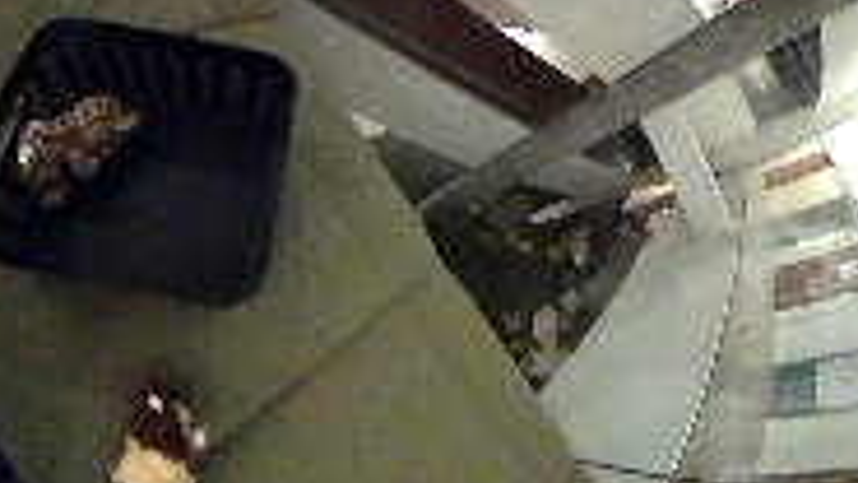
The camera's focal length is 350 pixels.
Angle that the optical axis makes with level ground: 56 deg
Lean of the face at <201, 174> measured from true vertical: 89 deg
